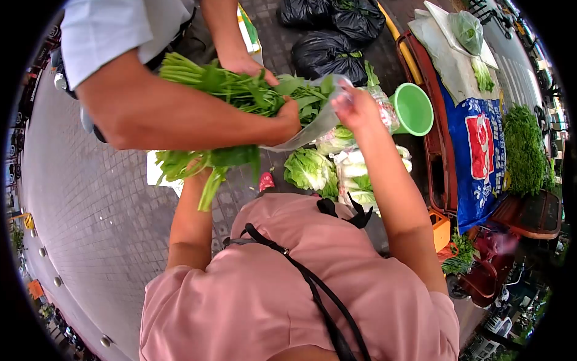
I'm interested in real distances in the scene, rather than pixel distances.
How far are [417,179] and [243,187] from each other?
4.310 ft

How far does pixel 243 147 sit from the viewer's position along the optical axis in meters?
0.312

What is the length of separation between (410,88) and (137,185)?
2.177m

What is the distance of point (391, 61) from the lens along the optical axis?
113.8cm

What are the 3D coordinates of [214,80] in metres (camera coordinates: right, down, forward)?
(-0.087, -0.117, 0.186)

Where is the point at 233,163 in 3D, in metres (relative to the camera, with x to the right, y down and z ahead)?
(-0.090, -0.029, 0.298)

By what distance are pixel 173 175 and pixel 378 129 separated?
1.078 ft

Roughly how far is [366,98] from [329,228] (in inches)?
9.37

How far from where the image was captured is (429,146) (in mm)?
1043

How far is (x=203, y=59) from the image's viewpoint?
45.6 cm

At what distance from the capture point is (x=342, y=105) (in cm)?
33.3

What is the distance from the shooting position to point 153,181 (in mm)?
1116

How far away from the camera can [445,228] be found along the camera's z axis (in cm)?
95.9

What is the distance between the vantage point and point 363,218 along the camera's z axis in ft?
1.100

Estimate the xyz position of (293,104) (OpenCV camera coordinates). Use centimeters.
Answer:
(0.9, -14.2, 33.3)

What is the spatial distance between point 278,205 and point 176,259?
0.782 feet

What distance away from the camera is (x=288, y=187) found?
1251 millimetres
